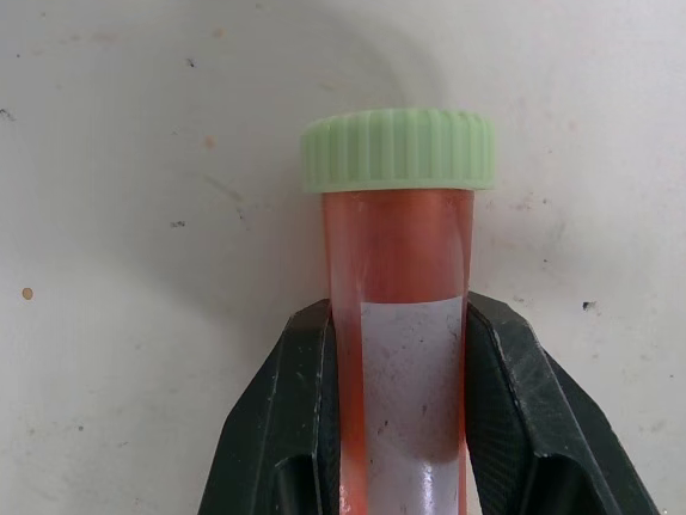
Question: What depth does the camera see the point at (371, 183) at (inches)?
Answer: I'd estimate 2.9 inches.

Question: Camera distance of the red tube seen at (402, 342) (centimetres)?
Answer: I'd estimate 7.9 centimetres.

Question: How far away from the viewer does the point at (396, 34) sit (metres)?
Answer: Close to 0.095 metres.

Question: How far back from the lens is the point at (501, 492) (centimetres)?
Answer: The camera is 6.8 centimetres from the point at (501, 492).

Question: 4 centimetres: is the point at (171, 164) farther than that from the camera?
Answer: Yes.

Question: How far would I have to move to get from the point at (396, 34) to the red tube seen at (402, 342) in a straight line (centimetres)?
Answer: About 6.1 centimetres, straight-line.

